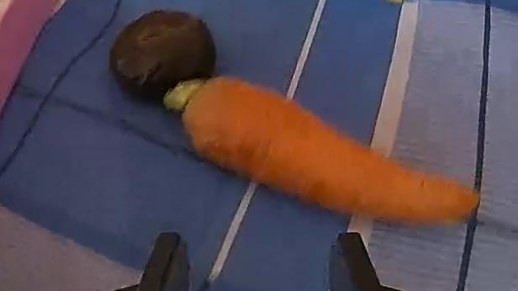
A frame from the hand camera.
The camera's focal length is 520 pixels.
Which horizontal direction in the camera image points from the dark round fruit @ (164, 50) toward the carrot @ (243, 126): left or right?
right

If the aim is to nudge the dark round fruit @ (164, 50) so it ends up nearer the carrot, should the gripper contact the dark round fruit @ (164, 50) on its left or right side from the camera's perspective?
left

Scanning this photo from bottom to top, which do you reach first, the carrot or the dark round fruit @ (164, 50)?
the carrot

